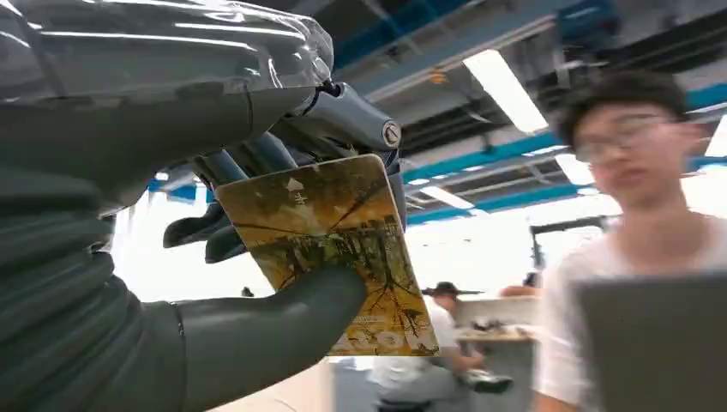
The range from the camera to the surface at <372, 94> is 2.76 m.
